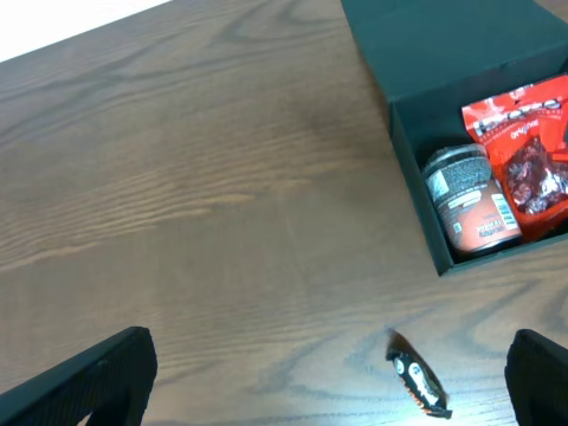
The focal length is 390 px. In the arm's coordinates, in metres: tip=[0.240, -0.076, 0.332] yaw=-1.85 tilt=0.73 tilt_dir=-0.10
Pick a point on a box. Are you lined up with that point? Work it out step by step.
Box: pixel (454, 51)
Where the gripper would land, going straight down: (374, 324)
Error right in the picture ≈ 0.095 m
Error up in the picture ≈ 0.286 m
Picture right, in the arm's axes = (cos(yaw), sin(yaw)) = (cos(-1.85), sin(-1.85)) = (-0.276, -0.961)
Picture up, in the arm's axes = (-sin(yaw), cos(yaw)) = (0.961, -0.276)
Move = error right · picture right + error up · picture up = 0.095 · (-0.276, -0.961) + 0.286 · (0.961, -0.276) = (0.249, -0.170) m
New position = tip + move = (0.240, -0.076) + (0.249, -0.170) = (0.489, -0.246) m
Length of the move = √(0.249² + (-0.170)²) = 0.301 m
Lined up (within 0.02 m)? 0.301 ≥ 0.02, so no
